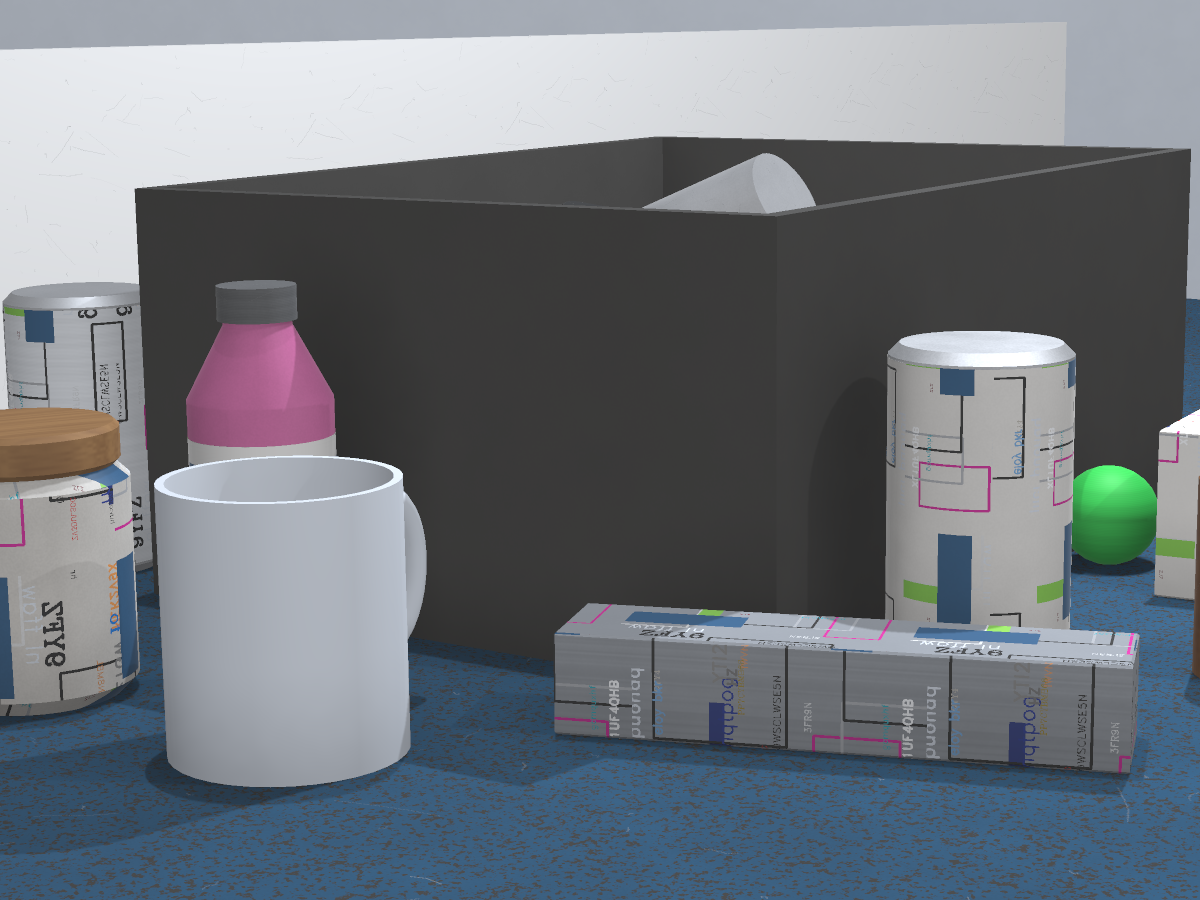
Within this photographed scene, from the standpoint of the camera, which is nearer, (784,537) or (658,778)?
(658,778)

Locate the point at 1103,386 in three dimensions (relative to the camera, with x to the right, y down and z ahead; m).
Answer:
(0.226, -0.028, 1.074)

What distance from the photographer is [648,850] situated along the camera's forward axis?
695 millimetres

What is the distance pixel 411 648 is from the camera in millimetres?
917

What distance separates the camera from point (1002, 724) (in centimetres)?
76.5

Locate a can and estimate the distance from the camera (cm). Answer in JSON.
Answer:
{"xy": [980, 479], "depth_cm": 82.5}

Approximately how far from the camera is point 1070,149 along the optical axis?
1.165 meters

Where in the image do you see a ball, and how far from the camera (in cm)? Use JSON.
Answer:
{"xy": [1112, 515], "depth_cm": 101.4}

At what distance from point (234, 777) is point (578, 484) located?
185mm

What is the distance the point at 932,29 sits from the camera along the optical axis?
187.4 cm

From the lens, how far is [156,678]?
880mm

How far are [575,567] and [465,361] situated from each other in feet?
0.288

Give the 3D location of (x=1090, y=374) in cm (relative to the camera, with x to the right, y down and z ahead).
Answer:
(21.7, -3.3, 106.0)

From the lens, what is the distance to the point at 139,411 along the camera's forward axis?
1.034m

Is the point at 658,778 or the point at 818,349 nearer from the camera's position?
the point at 658,778

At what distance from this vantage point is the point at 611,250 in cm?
85.2

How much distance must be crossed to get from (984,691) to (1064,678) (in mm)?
26

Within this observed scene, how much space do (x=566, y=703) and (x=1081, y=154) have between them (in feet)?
1.611

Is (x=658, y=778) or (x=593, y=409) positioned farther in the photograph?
(x=593, y=409)
